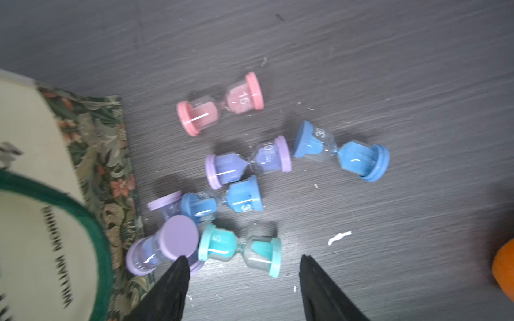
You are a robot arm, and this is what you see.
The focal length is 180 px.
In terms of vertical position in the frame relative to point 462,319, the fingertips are further up.
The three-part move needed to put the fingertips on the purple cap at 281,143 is 0.03 m right, 0.01 m up and 0.14 m forward.
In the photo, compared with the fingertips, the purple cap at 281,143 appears higher.
